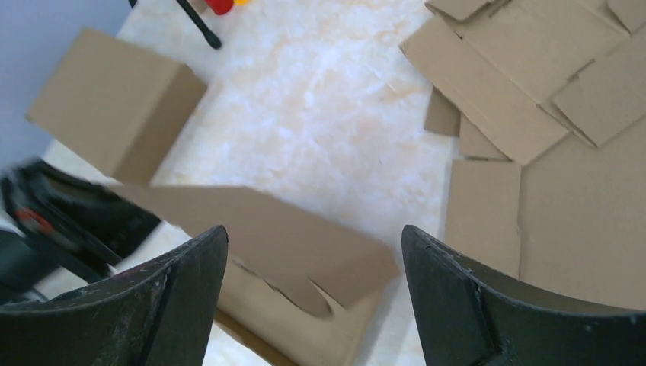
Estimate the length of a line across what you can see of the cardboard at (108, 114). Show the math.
Actual size ~ 17.8 cm
Edge pixels: (82, 156), (149, 51)
Apparent size = sqrt((149 - 82)**2 + (156 - 51)**2) = 125 px
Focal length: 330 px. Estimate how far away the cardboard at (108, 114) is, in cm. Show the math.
Depth = focal length * actual size / apparent size = 330 * 17.8 / 125 = 47.0 cm
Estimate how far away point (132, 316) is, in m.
0.072
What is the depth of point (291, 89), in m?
0.456
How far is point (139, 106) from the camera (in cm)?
45.2
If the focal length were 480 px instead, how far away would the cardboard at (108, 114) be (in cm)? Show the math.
Depth = focal length * actual size / apparent size = 480 * 17.8 / 125 = 68.4 cm
